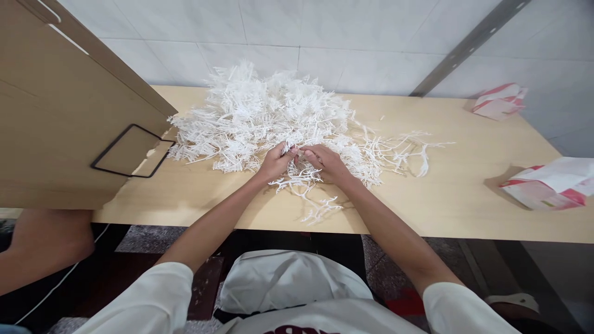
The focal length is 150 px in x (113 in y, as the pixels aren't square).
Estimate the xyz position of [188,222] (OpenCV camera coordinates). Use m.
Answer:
(-0.227, 0.163, 0.325)

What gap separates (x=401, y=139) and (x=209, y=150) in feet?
1.74

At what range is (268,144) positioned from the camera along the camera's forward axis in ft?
1.34

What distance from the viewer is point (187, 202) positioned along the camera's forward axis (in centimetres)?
34.1

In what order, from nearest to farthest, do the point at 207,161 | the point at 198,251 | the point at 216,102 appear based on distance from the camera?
the point at 198,251, the point at 216,102, the point at 207,161

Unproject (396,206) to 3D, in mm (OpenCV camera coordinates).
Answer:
(245, 121, 339)

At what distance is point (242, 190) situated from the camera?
0.982 feet

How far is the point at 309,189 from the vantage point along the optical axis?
35.8 centimetres

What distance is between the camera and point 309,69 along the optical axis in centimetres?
49.3

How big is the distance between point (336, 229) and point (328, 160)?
7.80 inches

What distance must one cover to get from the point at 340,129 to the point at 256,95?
256mm

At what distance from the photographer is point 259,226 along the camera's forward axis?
1.040 feet

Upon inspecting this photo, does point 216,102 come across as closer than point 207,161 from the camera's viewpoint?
Yes

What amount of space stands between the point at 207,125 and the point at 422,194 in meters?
0.56

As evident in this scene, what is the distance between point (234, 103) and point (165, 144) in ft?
0.90

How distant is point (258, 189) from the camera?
0.31 metres

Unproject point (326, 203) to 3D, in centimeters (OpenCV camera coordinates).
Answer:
(7.4, 9.7, 29.8)

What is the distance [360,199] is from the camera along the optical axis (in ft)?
1.00

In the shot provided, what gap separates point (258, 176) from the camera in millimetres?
307

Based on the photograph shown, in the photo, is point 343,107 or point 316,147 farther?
point 343,107

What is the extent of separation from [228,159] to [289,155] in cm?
15.3

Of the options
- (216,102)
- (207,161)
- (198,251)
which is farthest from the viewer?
(207,161)

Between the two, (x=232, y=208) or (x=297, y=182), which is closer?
(x=232, y=208)
